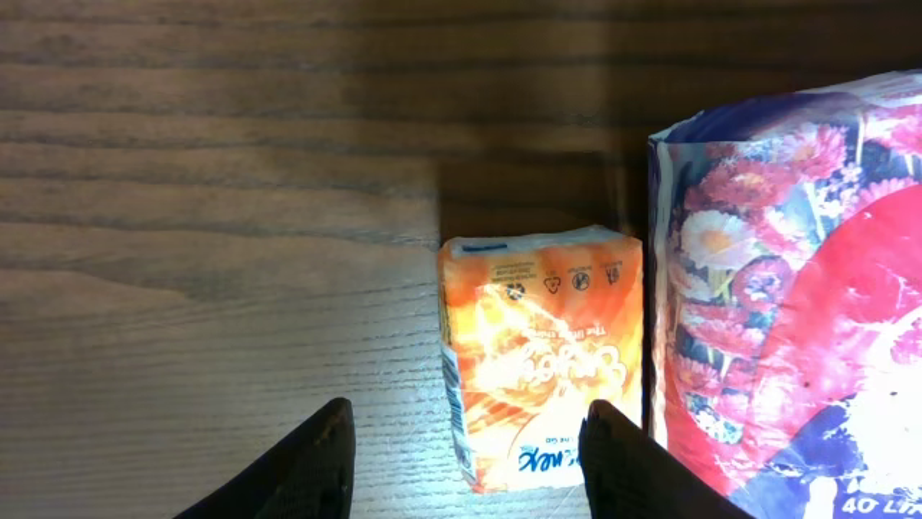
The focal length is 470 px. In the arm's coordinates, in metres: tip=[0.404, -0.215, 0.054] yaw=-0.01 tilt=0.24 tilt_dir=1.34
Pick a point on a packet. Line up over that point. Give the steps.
Packet: pixel (542, 290)
Going straight down, the gripper lands at: (454, 362)
Gap right in the image ≈ 0.022 m
Gap up in the image ≈ 0.021 m
Image right, in the arm's axes = (cos(yaw), sin(yaw)) = (cos(-0.01), sin(-0.01)) = (1.000, -0.010)
Image up, in the arm's axes = (-sin(yaw), cos(yaw)) = (0.010, 1.000)
Move = gap right * image right + gap up * image up = 0.022 * (1.000, -0.010) + 0.021 * (0.010, 1.000) = (0.022, 0.021) m
Target = tip + move = (0.404, -0.215) + (0.022, 0.021) = (0.426, -0.194) m
Distance to move = sqrt(0.022^2 + 0.021^2) = 0.030 m
Already lined up (within 0.02 m)? 0.030 >= 0.02, so no
